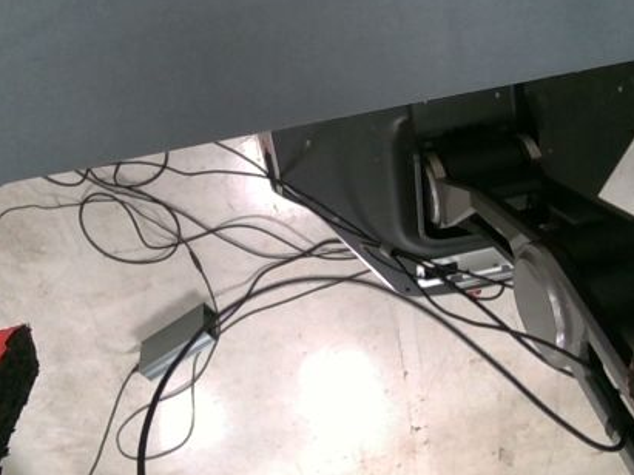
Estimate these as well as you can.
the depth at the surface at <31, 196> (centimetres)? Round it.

~132 centimetres

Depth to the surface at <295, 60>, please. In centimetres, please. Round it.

~26 centimetres

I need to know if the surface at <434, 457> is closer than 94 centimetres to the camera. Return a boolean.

false

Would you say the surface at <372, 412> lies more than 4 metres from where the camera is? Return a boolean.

false

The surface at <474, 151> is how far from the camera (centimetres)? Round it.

~99 centimetres

